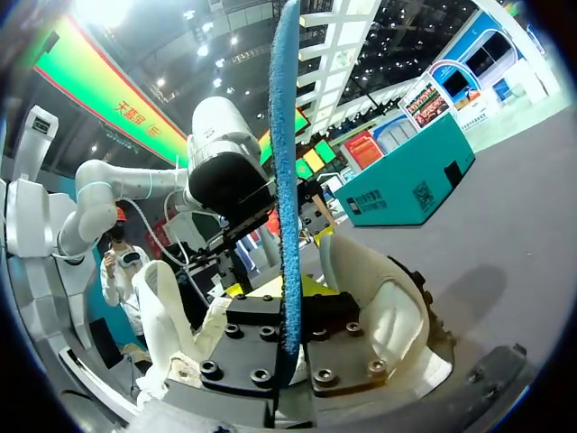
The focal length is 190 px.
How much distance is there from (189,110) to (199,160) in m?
6.59

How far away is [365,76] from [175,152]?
27.515 ft

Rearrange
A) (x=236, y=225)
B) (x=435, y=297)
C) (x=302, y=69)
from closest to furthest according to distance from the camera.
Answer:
1. (x=435, y=297)
2. (x=236, y=225)
3. (x=302, y=69)

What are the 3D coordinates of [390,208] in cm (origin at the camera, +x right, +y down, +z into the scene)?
(20.3, 0.2, 36.0)

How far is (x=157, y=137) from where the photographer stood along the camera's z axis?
4771 mm

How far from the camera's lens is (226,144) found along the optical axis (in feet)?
0.56

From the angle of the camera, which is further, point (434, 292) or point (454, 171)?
point (454, 171)

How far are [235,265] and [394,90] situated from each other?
33.201 ft

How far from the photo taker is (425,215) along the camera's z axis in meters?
0.28

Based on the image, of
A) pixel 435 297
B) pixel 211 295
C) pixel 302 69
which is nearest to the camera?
pixel 435 297

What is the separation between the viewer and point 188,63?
3631 mm

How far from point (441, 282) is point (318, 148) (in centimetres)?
832.2

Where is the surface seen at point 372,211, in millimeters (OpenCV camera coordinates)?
(198, 9, 445)

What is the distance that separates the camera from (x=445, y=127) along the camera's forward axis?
309 millimetres

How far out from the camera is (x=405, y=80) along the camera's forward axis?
665.4cm

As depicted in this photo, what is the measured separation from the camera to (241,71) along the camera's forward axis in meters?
4.73

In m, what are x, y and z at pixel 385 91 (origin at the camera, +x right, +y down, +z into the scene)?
(4.397, -5.513, 7.090)

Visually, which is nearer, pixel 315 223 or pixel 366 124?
pixel 315 223

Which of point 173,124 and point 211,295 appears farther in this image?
point 173,124

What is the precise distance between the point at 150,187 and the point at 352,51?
7774mm

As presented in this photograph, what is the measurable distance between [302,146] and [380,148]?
334.8cm

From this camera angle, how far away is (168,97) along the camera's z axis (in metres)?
4.14

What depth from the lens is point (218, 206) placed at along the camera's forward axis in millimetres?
197
